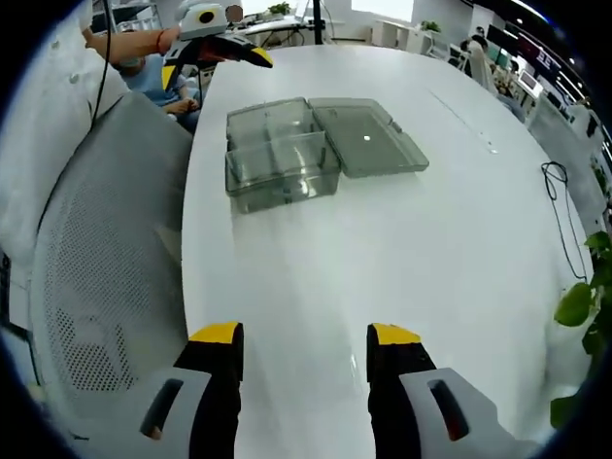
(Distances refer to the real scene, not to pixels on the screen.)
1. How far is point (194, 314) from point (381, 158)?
27.0 cm
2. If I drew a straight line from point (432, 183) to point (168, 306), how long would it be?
35.4 cm
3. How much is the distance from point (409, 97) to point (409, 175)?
27.2 cm
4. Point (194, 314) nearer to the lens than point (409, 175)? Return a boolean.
true
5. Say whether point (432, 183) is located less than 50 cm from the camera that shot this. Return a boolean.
true
